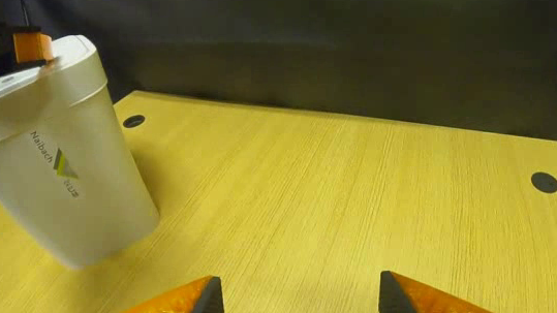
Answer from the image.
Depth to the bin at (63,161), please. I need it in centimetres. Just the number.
32.2
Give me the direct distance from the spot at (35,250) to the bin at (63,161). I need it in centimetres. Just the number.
26.8
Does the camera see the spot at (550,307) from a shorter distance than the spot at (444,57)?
yes
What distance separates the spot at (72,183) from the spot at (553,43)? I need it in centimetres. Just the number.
71.8
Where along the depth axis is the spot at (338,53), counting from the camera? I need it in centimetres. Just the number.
53.8
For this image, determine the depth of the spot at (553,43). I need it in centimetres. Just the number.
36.1
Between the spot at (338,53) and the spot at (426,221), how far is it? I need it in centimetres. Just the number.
34.2
